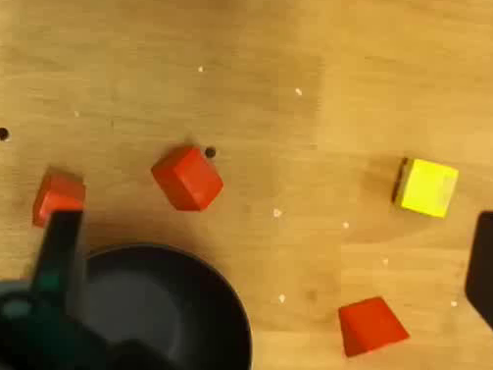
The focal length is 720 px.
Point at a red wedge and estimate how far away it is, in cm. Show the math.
Position in the image: (370, 326)
Edge pixels: (341, 334), (396, 316)
Span in the image = √((396 - 341)² + (334 - 316)²) = 58 px
Physical span ≈ 4.7 cm
Depth = focal length · physical span / span in the image = 720 · 4.7 / 58 = 58.3 cm
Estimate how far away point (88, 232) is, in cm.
54.8
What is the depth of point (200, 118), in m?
0.56
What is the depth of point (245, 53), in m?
0.56
